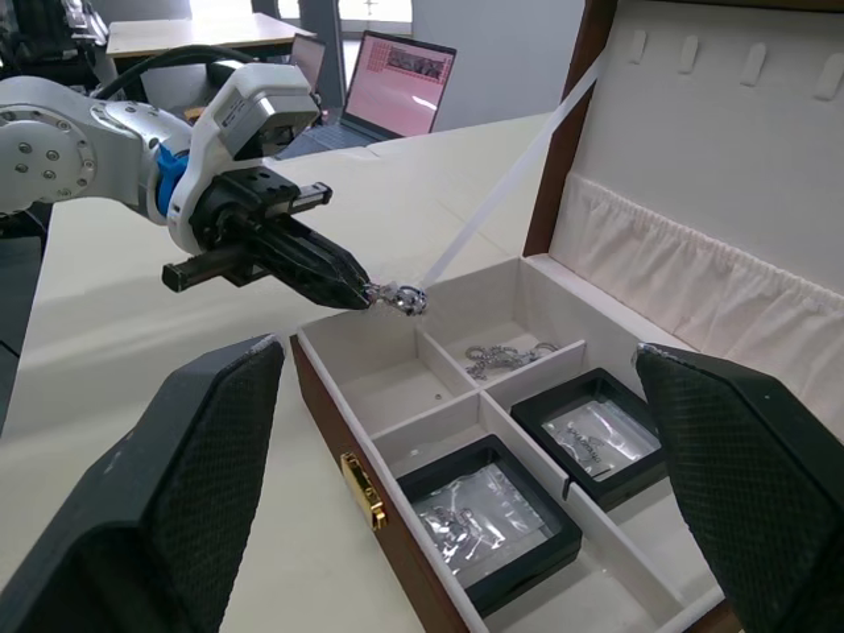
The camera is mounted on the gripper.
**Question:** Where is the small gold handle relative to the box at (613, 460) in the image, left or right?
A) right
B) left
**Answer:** B) left

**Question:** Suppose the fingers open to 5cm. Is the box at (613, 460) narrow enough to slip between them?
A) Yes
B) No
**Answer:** B) No

